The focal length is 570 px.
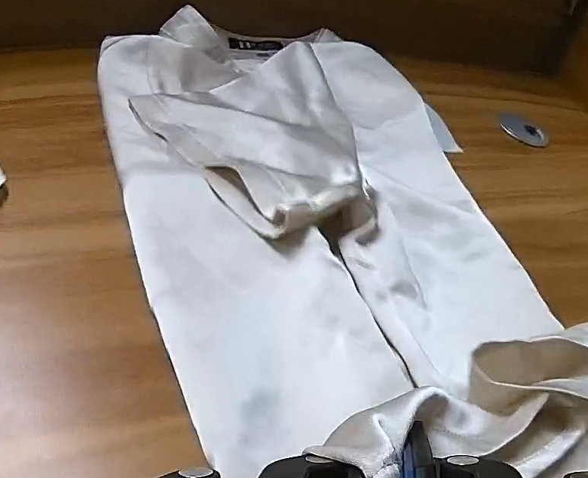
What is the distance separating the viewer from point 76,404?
24.4cm

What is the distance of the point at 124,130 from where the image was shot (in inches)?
15.02

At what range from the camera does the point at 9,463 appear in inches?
8.44

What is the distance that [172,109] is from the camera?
40.9cm

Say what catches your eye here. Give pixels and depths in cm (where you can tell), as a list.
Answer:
- round metal cable grommet (524,129)
- cream garment (274,252): 32.9 cm

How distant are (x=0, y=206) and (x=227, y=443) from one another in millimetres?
206

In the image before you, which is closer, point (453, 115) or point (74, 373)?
point (74, 373)

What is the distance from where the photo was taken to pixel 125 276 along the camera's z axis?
12.02 inches

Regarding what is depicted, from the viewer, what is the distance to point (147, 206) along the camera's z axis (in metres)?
0.333

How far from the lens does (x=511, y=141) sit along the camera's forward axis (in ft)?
1.742

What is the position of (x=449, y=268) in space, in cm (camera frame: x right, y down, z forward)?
(9.9, 1.9, 35.7)

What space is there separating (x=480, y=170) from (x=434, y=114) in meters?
0.082

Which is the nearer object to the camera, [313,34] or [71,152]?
[71,152]

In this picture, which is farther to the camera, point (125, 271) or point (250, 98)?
point (250, 98)

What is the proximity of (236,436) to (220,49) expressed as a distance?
0.345 metres

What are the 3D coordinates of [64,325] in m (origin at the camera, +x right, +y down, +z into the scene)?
(-0.119, 0.041, 0.274)

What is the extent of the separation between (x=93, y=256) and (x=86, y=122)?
5.38 inches

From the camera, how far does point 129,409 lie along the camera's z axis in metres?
0.249
